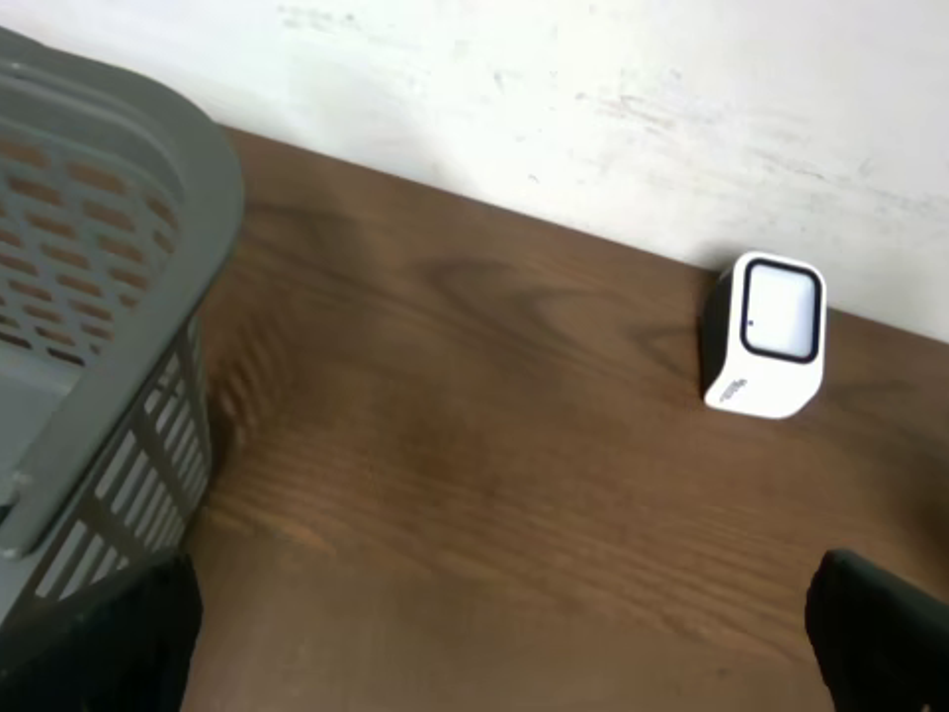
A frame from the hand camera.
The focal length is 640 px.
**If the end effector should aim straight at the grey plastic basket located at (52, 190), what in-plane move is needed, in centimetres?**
Left: 23.4 centimeters and up: 0.3 centimeters.

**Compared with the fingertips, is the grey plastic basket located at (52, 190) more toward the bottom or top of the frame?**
Top.

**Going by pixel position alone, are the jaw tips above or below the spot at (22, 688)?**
Above.

